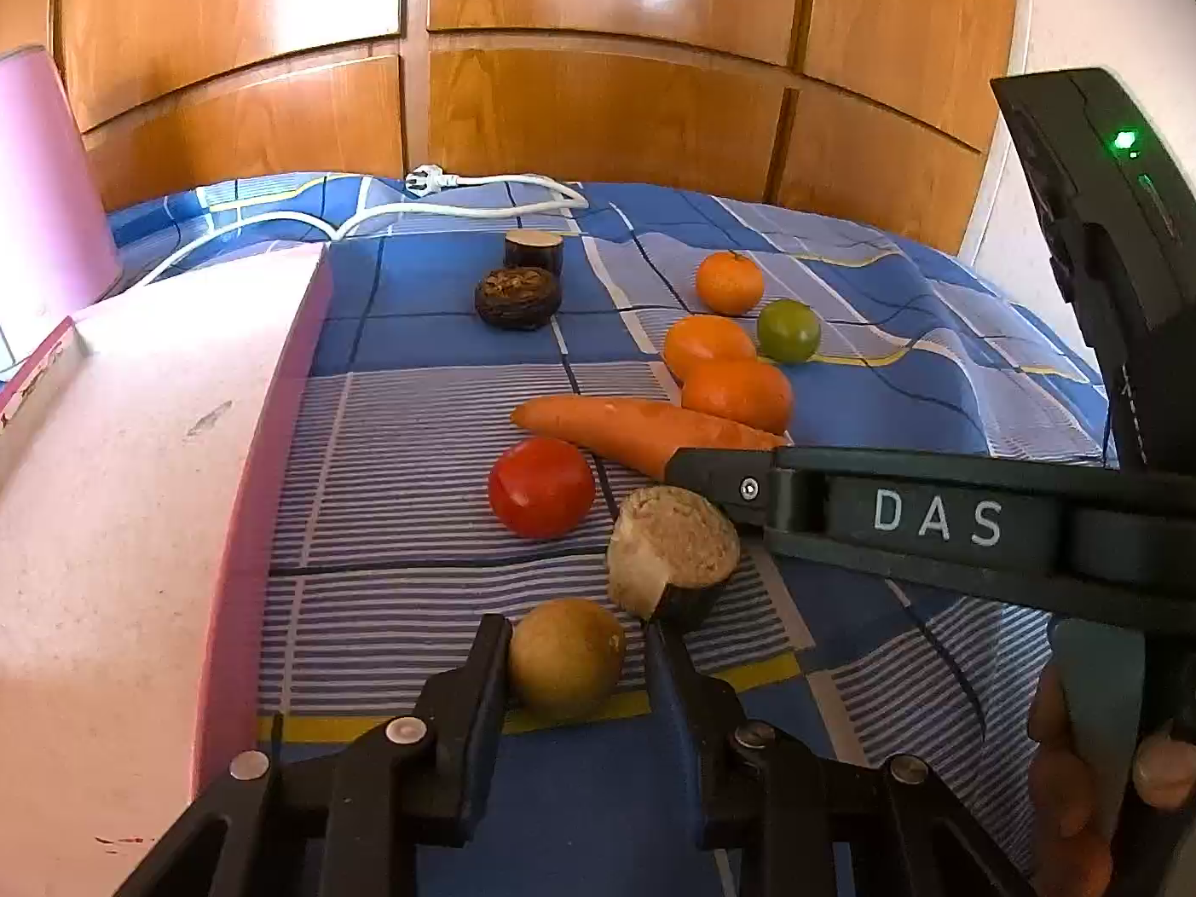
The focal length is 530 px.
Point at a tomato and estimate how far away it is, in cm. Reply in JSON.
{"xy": [542, 488], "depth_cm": 14.1}
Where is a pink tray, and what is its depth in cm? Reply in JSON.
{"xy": [272, 456], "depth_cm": 14.4}
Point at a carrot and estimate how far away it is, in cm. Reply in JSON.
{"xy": [621, 431], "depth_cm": 16.7}
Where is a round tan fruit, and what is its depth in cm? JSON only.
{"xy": [566, 665], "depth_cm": 10.1}
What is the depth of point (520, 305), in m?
0.234
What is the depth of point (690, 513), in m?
0.124
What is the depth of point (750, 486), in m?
0.122
